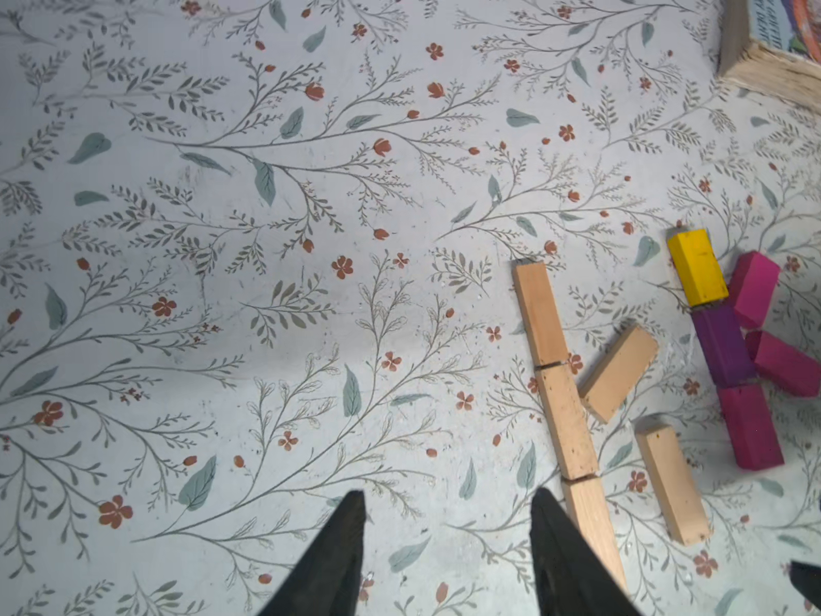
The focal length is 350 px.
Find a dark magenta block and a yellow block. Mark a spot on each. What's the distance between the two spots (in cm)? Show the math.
Dark magenta block: at (792, 369), depth ≈ 28.8 cm
Yellow block: at (692, 253), depth ≈ 29.7 cm
Difference in the image plane ≈ 12.0 cm
Depth difference = 29.7 - 28.8 = 0.9 cm
Straight-line distance = √(difference in the image plane² + depth difference²) = √(12.0² + 0.9²) = 12.0 cm
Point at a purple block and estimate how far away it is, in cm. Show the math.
Position in the image: (716, 324)
Opposite edges: (703, 351), (743, 338)
Apparent size = √((743 - 703)² + (351 - 338)²) = 42 px
True size ≈ 3.3 cm
Depth = focal length · true size / apparent size = 350 · 3.3 / 42 = 27.5 cm
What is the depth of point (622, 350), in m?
0.272
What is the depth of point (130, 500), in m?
0.223
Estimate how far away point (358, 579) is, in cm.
8.9
